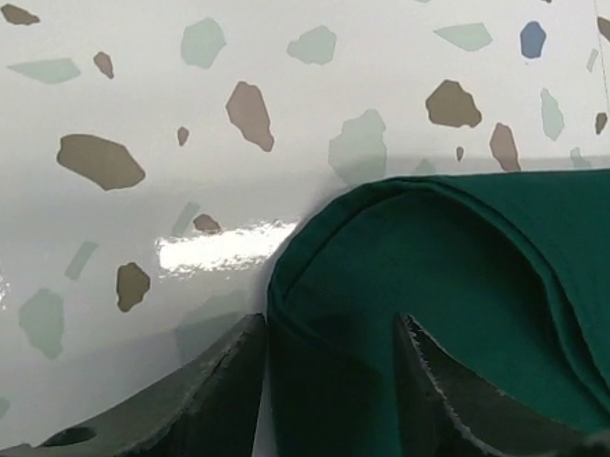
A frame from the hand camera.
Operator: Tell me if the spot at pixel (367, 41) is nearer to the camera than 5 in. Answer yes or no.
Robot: No
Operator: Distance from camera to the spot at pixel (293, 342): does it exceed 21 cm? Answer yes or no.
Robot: No
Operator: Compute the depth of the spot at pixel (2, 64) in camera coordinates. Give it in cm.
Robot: 13.8 cm
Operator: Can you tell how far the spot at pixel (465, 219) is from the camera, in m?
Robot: 0.169 m
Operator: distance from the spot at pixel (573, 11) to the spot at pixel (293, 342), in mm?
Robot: 172 mm
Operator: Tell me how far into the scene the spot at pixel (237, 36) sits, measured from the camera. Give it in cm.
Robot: 15.8 cm
